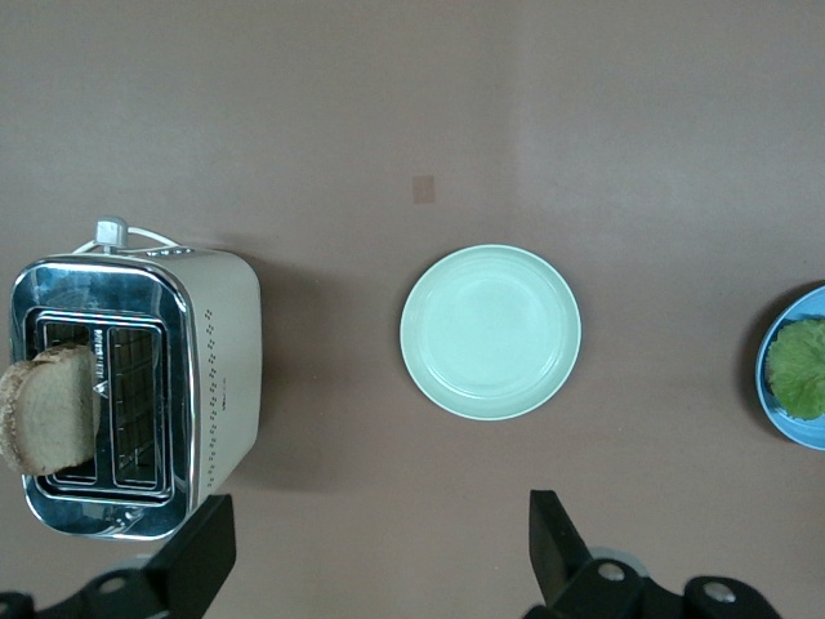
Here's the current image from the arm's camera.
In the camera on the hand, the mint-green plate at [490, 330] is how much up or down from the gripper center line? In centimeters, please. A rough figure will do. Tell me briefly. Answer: 1 cm up in the tool frame.
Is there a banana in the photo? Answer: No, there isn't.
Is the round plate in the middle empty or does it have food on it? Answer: It's empty.
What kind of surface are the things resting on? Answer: A plain, greyish-beige flat surface.
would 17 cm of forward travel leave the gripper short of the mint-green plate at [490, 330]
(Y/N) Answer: Y
